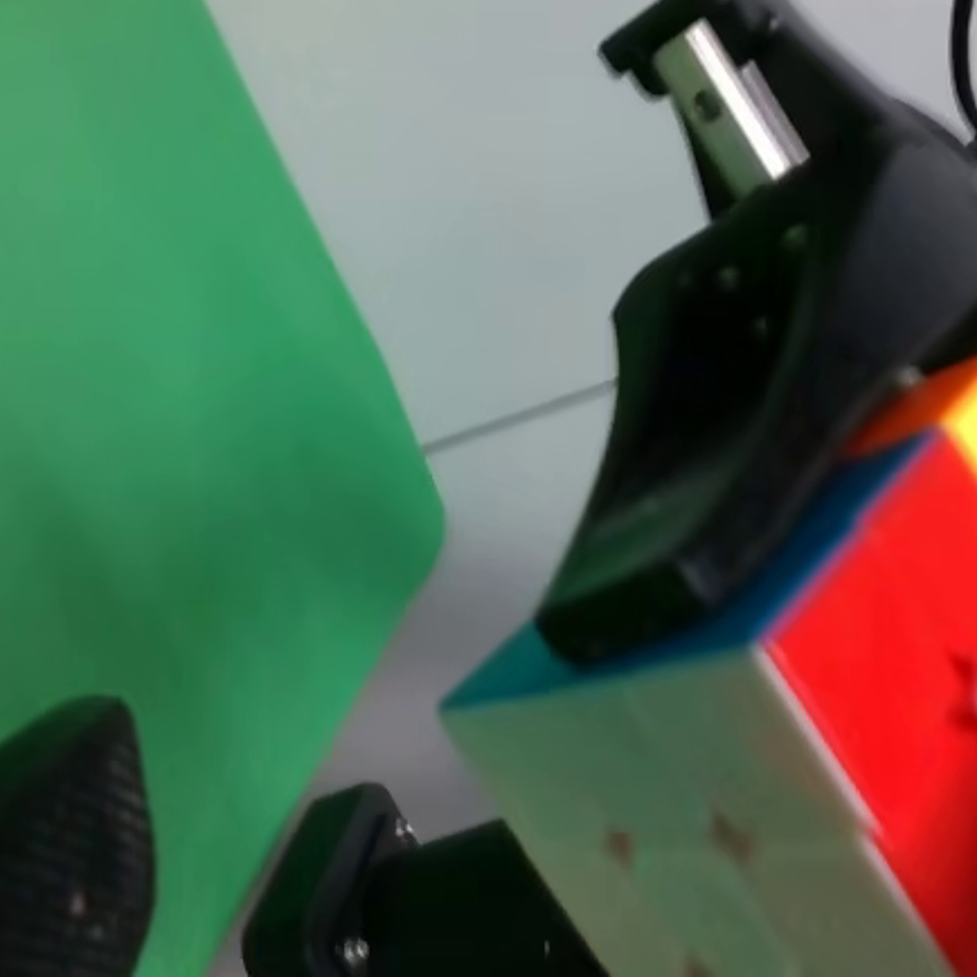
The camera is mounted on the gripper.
Project the fingertip-to-cube at 960,685 vector onto the approach axis: how long is it (centimetres)? Number only.
Answer: 1.2
Tell me the sideways distance I'd have to cover to line up with the cube at 960,685. (Unit: centimetres)
Answer: 2.9 to the right
how far up or down should you move the gripper, in its own frame, to line up on the cube at 960,685 (centimetres)?
Answer: 0.2 up
